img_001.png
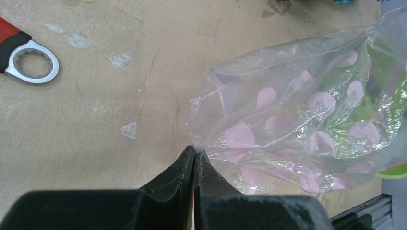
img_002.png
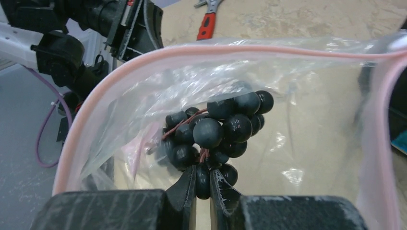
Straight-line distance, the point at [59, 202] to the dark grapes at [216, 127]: 10.9 cm.
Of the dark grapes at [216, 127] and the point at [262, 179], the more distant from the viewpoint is the point at [262, 179].
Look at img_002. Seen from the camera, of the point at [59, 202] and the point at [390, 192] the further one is the point at [390, 192].
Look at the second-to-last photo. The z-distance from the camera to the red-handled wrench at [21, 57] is 15.6 cm.
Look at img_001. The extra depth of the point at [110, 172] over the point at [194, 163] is 8.6 cm.
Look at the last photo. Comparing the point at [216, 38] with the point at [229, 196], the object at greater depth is the point at [216, 38].
